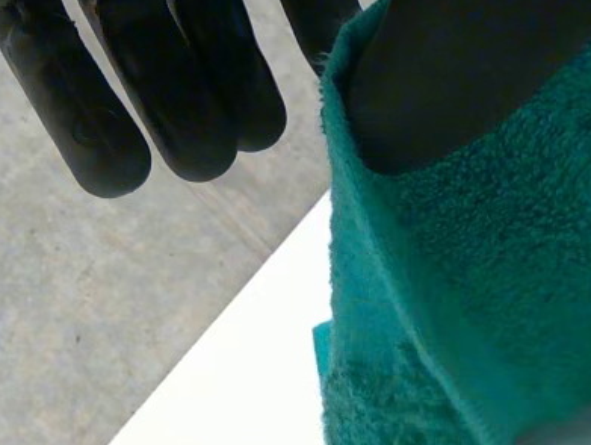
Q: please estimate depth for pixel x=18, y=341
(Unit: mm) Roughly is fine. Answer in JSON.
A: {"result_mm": 595}
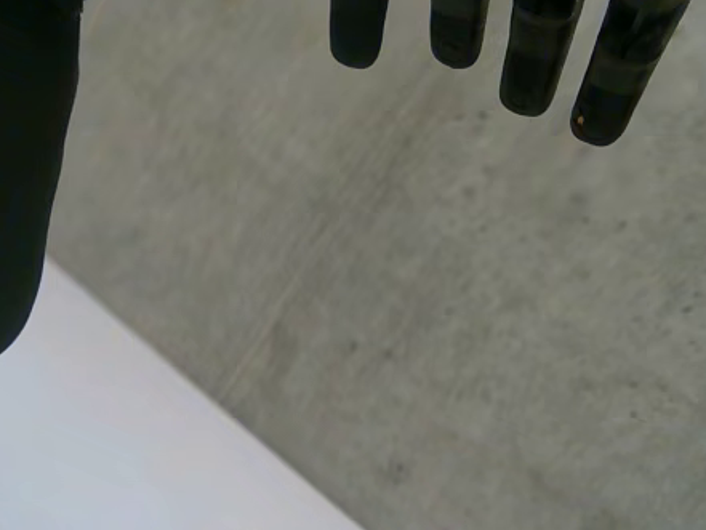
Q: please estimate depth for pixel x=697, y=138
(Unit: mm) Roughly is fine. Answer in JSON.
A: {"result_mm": 584}
